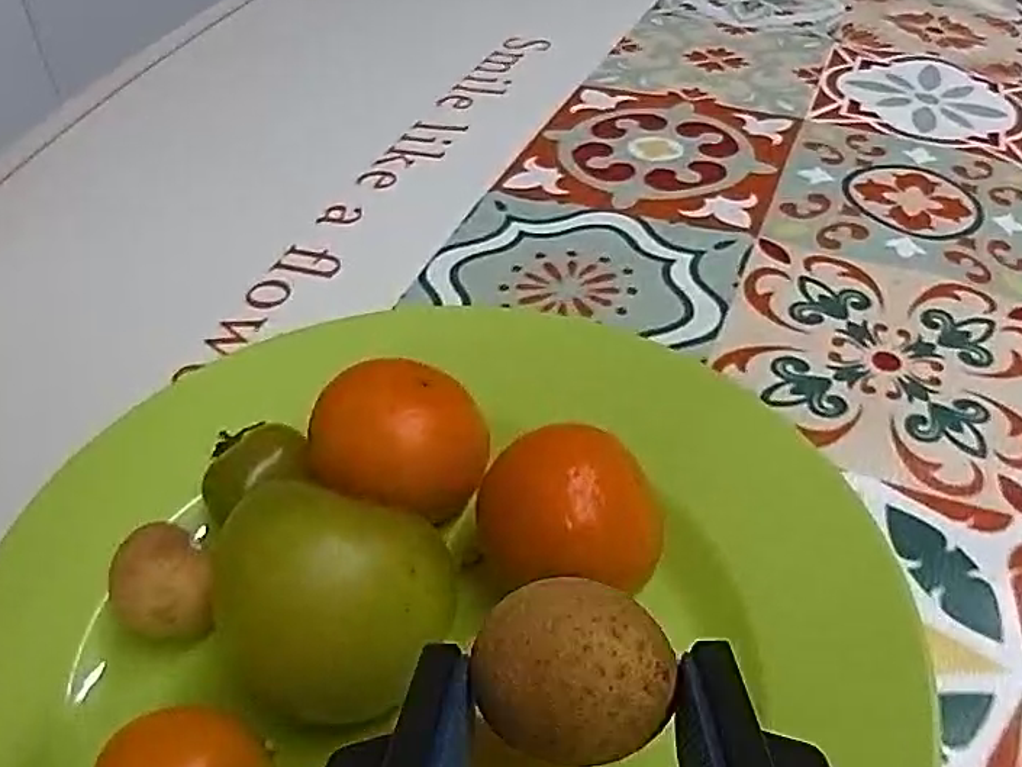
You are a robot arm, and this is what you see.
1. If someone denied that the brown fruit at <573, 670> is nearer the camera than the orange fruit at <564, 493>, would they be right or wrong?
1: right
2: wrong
2
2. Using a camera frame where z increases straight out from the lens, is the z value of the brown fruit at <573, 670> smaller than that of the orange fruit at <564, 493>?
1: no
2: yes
2
